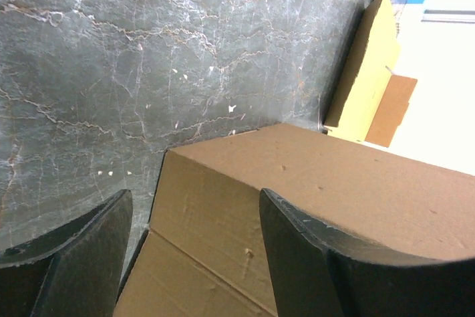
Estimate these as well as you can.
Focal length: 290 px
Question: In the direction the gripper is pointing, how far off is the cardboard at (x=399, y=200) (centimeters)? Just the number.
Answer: 1.0

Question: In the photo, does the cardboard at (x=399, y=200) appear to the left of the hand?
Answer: No

